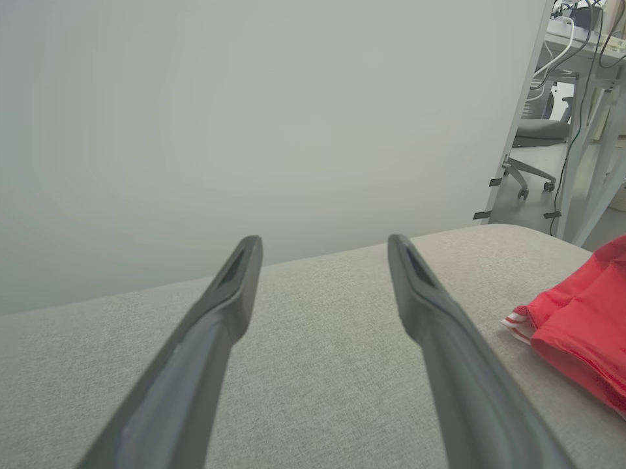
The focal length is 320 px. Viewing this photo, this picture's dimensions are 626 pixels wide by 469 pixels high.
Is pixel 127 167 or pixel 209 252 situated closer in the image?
pixel 127 167

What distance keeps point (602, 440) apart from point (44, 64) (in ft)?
2.063

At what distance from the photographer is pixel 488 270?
415 mm

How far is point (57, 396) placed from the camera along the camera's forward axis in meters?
0.210

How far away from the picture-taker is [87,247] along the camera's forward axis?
0.449 meters

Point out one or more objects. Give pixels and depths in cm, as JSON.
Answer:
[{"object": "pale wall panel", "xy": [218, 117], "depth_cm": 45.3}]

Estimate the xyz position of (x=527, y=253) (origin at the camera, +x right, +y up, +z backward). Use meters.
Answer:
(0.317, -0.027, -0.469)

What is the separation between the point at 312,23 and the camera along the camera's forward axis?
0.449 meters

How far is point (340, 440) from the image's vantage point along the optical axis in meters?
0.203

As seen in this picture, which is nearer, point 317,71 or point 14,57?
point 14,57

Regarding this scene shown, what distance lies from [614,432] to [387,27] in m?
0.558

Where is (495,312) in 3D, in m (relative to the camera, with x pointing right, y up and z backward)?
(0.191, -0.081, -0.335)

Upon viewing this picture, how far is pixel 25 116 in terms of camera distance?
13.96 inches

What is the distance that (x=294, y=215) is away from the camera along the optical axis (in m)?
0.575

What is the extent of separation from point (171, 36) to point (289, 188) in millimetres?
273

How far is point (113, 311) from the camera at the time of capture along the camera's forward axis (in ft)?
0.952

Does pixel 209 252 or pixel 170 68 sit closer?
pixel 170 68

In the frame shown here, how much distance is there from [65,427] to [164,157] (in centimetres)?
34.5
